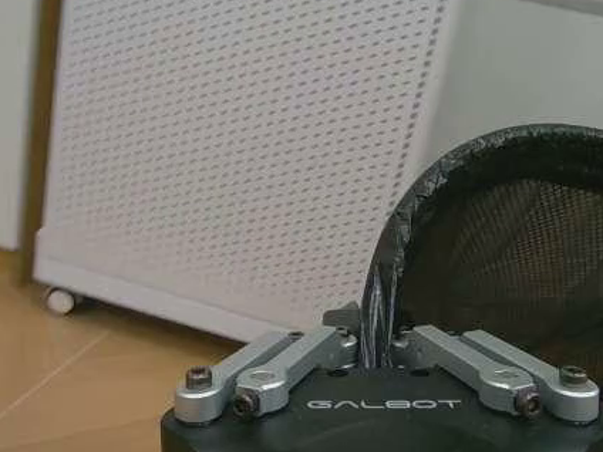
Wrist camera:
Range to pixel column 100, row 33? In centimeters, please.
The camera is 80.1 cm from pixel column 100, row 33.
Work out how far pixel column 266, row 110 is from the camera's viewpoint. In centimeters, please.
The camera is 77.1 cm from pixel column 266, row 110.
Find out if pixel column 208, row 20 is farther than 100 cm from the camera
True or false?
False.
